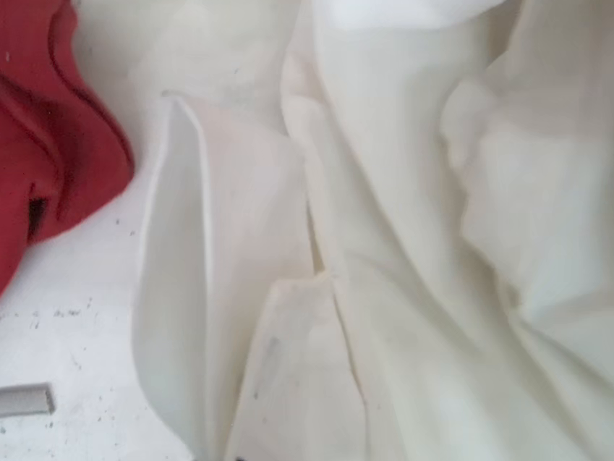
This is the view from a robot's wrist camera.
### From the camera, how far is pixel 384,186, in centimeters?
19.3

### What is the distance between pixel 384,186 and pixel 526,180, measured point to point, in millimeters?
53

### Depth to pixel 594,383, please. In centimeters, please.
15.3

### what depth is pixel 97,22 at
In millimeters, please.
208

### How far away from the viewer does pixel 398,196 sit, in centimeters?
19.4

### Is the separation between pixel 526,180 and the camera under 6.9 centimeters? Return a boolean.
False

